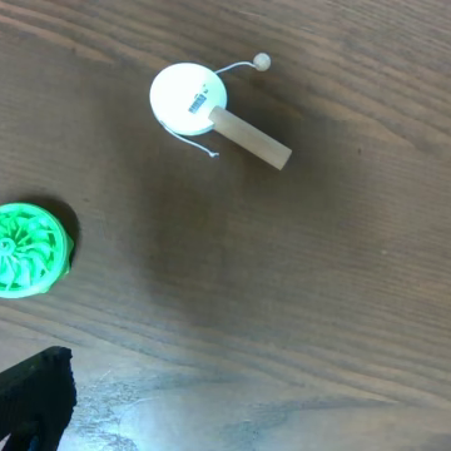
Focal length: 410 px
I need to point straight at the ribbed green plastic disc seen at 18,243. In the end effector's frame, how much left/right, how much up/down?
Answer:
It's 5.2 in to the left and 1.3 in down in the gripper's frame.
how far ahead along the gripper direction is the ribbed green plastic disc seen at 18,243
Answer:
I'd say 4.8 in.
